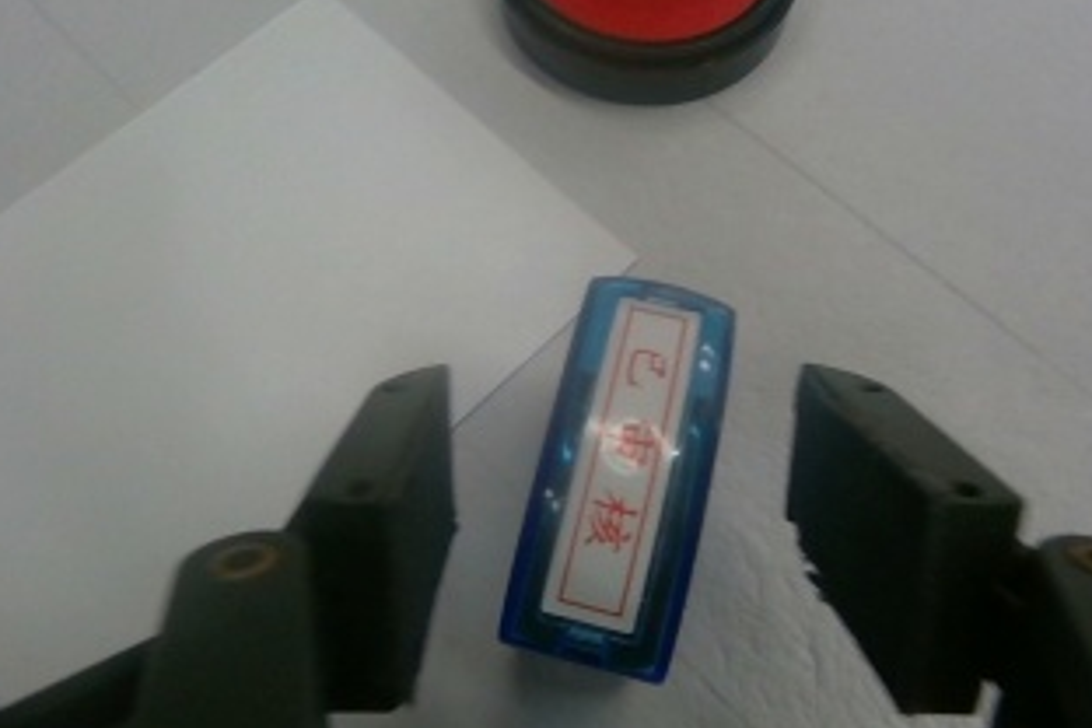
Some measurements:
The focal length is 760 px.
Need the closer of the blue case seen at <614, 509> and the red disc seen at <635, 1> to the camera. The blue case.
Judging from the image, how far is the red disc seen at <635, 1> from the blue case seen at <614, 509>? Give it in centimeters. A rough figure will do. 13 cm.
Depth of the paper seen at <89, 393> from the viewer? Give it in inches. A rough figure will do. 6 in.
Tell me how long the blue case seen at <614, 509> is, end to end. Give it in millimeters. 45 mm.
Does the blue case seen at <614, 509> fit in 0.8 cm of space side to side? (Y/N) N.
